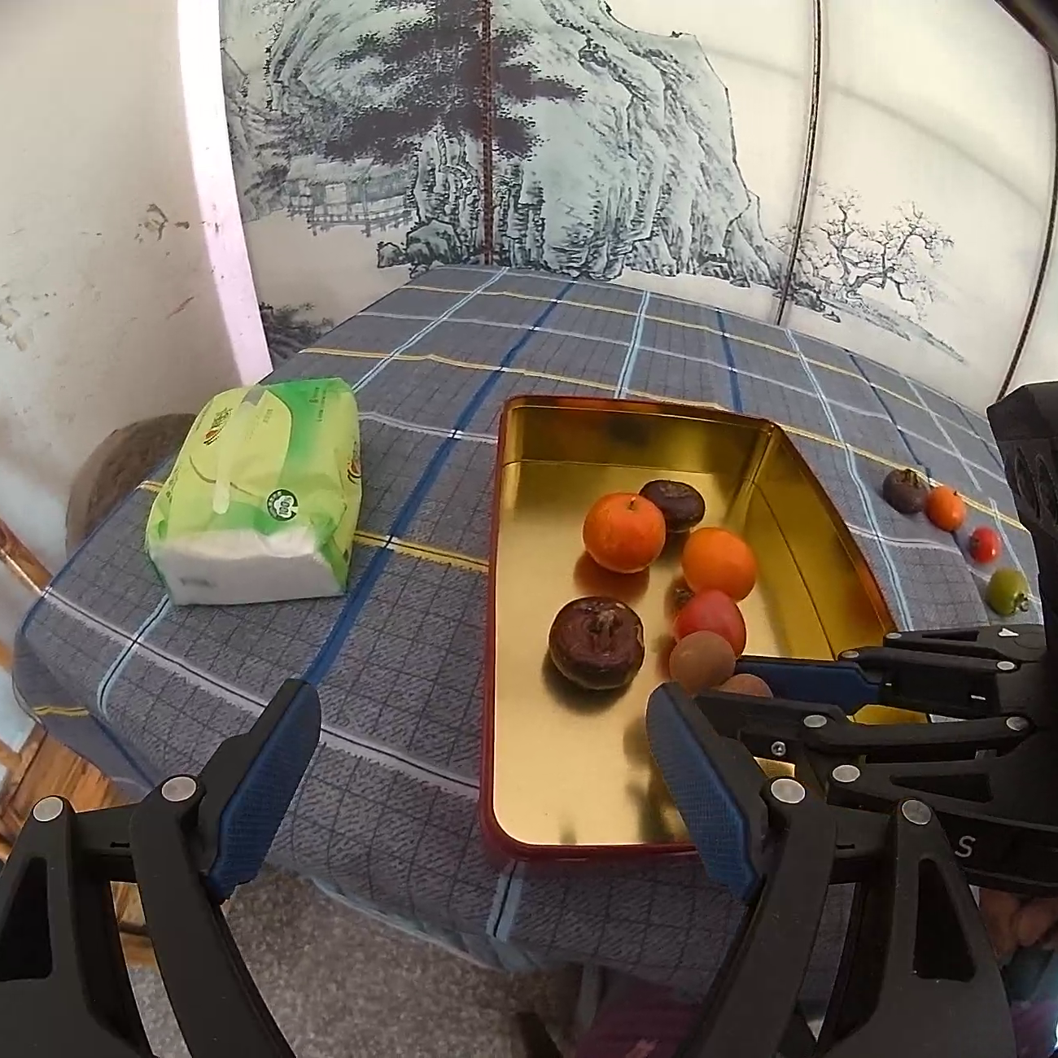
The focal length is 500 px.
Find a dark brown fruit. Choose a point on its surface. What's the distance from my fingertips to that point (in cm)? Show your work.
Where the fingertips would meet: pixel (480, 682), depth ≈ 13.1 cm
Dark brown fruit: pixel (594, 640), depth ≈ 19.3 cm
Ahead = object depth - fingertip depth = 19.3 - 13.1 = 6.2 cm
Right of the fingertips ≈ 4.5 cm
Down from the fingertips ≈ 0.1 cm
Distance = √(ahead² + right² + down²) = √(6.2² + 4.5² + 0.1²) = 7.7 cm
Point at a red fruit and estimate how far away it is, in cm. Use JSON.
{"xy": [707, 611], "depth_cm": 19.6}
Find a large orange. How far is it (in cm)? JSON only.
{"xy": [716, 556], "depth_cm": 21.6}
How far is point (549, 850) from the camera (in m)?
0.116
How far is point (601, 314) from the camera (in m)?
0.520
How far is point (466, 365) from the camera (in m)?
0.413
